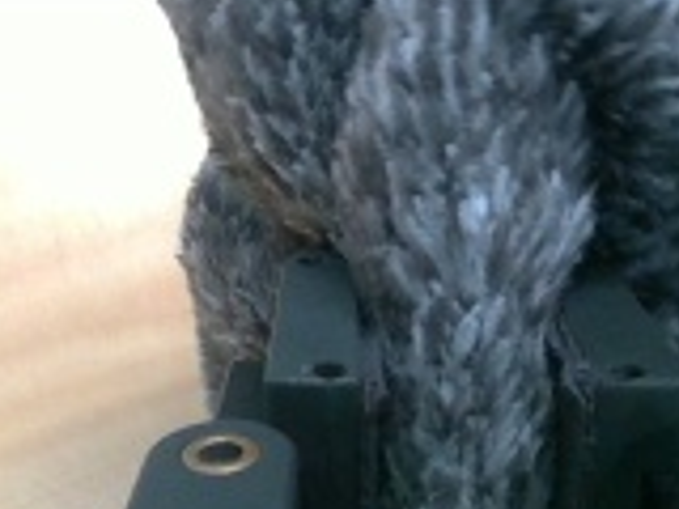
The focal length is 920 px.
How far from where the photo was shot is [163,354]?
0.20 meters

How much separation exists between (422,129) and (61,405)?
0.425ft

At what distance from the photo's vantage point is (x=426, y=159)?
0.288 feet

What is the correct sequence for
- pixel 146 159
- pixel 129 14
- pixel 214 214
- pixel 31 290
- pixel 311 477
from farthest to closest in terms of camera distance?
pixel 129 14
pixel 146 159
pixel 31 290
pixel 214 214
pixel 311 477

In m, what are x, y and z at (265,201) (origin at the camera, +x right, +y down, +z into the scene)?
(-0.009, -0.006, 0.112)

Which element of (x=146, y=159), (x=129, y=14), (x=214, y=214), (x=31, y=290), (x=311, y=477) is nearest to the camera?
(x=311, y=477)

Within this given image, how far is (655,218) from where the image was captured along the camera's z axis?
0.327 ft

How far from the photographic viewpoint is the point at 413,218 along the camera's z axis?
0.288 feet

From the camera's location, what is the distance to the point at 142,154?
24.1 cm

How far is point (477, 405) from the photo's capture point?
0.273 ft

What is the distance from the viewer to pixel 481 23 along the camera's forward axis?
0.09 meters

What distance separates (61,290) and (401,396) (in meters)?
0.14

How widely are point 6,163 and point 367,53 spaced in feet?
0.55

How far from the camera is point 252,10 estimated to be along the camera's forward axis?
10.3 centimetres

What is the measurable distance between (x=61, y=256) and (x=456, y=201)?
0.15 meters

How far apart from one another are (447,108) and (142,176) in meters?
0.16

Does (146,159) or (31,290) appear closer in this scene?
(31,290)

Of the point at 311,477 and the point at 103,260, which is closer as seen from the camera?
the point at 311,477

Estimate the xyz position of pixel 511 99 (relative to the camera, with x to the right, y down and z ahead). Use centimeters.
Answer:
(1.6, -1.5, 8.9)

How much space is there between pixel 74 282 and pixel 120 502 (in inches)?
2.25

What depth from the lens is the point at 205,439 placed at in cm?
7.7

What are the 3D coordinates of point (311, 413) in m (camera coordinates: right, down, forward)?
(-0.002, 0.014, 0.080)
